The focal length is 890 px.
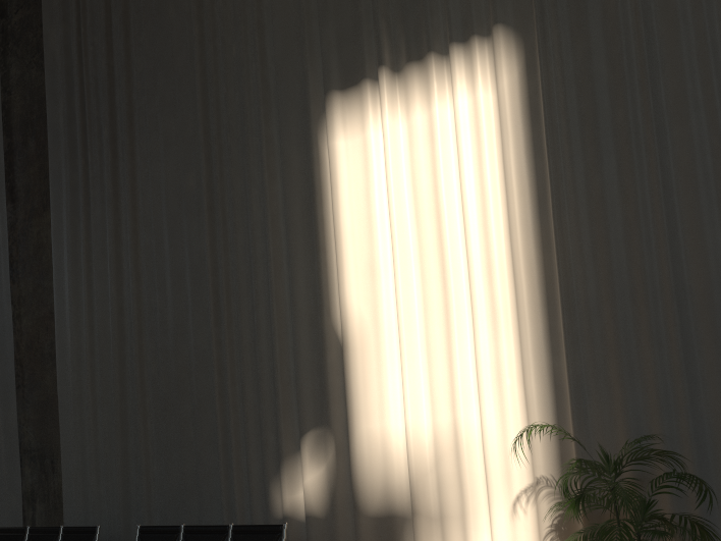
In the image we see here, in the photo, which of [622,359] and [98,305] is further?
[98,305]

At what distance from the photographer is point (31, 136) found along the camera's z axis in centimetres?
1107

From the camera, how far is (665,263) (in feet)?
19.9

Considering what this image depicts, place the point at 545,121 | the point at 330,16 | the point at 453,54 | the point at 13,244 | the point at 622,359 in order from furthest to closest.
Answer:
the point at 13,244 > the point at 330,16 > the point at 453,54 > the point at 545,121 > the point at 622,359

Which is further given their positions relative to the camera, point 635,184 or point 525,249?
point 525,249

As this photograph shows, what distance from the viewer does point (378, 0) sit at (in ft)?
25.4

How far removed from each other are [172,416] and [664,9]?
218 inches

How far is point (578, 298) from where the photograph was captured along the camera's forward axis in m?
6.43

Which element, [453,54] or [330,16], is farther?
[330,16]

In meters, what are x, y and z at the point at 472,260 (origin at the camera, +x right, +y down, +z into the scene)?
(0.84, -0.07, 6.93)

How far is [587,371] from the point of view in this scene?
633 centimetres

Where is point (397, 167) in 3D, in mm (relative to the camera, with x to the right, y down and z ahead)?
(293, -818, 7477)

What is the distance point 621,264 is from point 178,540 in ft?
14.0

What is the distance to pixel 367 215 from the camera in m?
7.62

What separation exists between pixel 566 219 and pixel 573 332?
2.66 ft

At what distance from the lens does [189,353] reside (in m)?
8.74

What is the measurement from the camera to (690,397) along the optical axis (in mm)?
5857

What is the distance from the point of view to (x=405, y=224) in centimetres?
740

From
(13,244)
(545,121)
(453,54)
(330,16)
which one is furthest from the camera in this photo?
(13,244)

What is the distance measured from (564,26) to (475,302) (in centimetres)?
203

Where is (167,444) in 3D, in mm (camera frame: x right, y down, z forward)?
(-1940, 1739, 8769)

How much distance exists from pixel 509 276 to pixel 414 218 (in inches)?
39.2

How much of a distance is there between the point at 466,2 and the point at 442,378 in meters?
2.89
